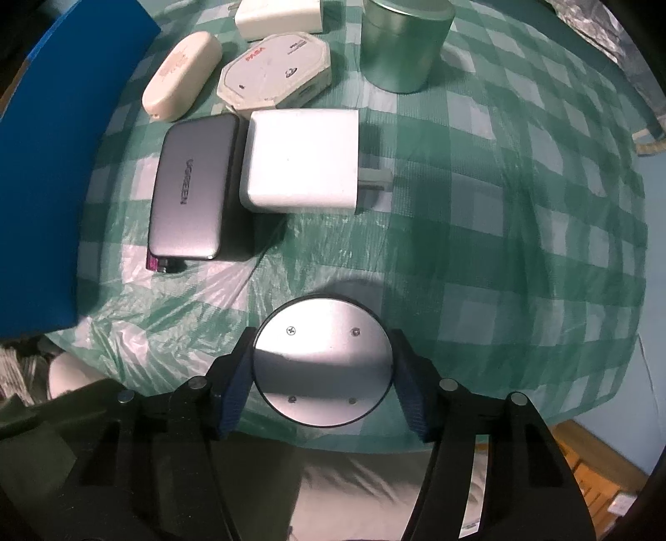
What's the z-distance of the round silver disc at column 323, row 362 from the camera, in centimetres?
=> 9.4
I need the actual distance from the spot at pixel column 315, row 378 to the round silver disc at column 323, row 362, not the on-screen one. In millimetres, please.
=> 7
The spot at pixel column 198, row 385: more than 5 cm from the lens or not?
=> Yes.
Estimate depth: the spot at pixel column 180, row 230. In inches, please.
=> 2.8
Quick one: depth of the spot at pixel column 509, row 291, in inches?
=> 4.3
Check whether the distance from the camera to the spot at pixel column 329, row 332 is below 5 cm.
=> No.
